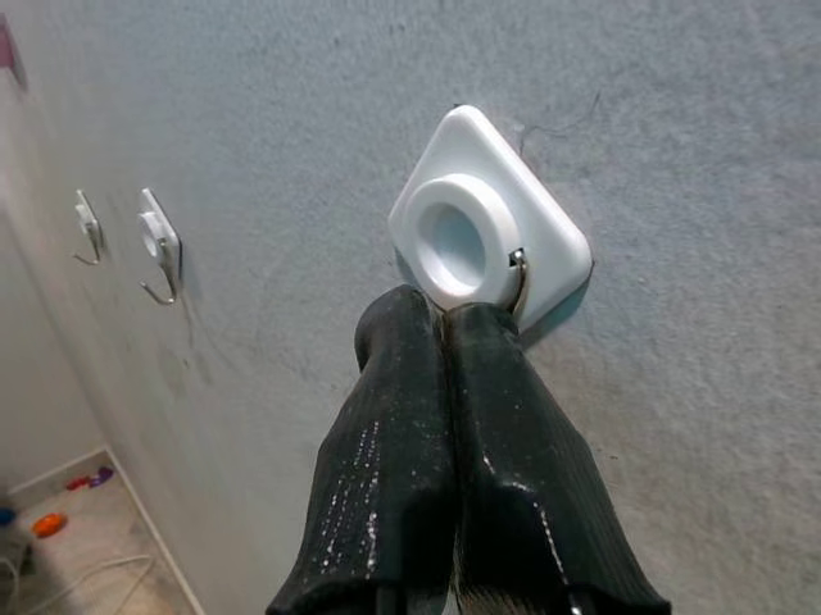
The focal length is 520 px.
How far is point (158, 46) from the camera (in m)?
0.252
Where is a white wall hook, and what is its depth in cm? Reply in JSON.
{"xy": [480, 233], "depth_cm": 11.5}
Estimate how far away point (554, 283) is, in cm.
11.1
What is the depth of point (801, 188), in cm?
7.7
